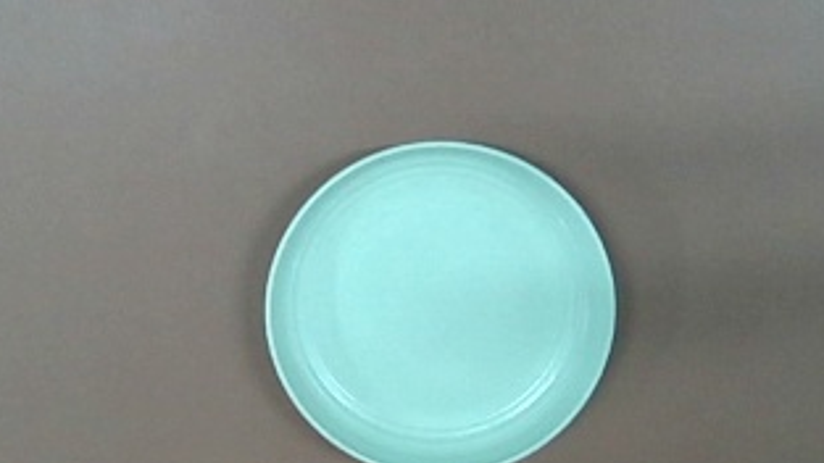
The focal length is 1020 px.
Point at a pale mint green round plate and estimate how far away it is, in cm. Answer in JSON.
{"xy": [438, 288], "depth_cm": 60.4}
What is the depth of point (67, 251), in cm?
61.3
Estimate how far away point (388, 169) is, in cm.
59.1
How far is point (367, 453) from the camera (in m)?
0.603
